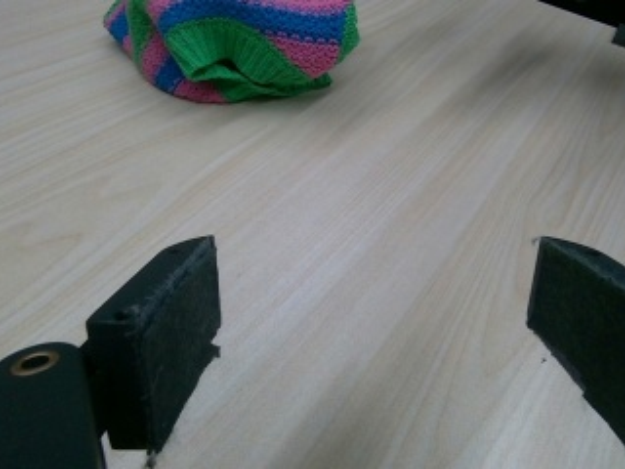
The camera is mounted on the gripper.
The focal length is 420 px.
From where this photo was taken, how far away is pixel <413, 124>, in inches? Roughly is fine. Around 10 inches.
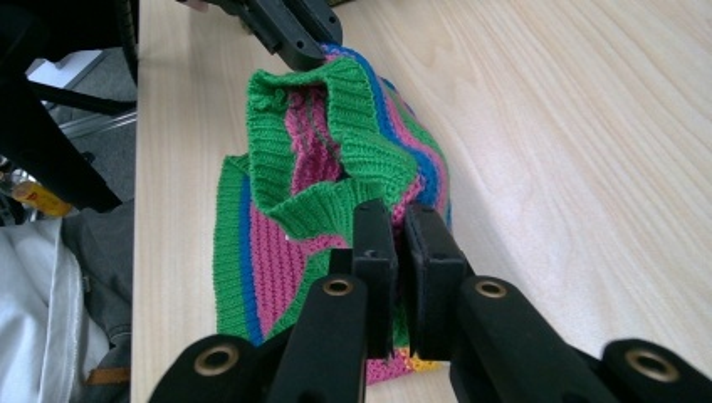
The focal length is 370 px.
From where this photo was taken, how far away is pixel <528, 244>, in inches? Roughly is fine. Around 8 inches.
